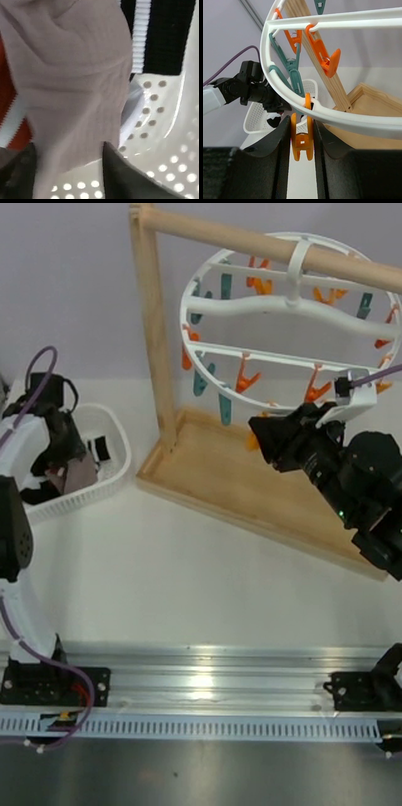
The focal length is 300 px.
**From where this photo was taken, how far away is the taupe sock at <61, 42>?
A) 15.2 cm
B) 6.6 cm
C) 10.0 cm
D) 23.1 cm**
A)

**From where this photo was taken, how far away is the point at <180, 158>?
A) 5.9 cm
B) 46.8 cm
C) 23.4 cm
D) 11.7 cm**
C)

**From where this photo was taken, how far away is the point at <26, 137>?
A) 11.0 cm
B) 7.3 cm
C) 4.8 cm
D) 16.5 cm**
D)

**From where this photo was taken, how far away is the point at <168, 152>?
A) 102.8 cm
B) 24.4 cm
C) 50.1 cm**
B)

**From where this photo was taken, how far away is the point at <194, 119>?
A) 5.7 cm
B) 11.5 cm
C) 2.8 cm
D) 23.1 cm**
D)

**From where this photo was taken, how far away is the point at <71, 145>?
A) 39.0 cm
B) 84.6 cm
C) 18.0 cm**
C)

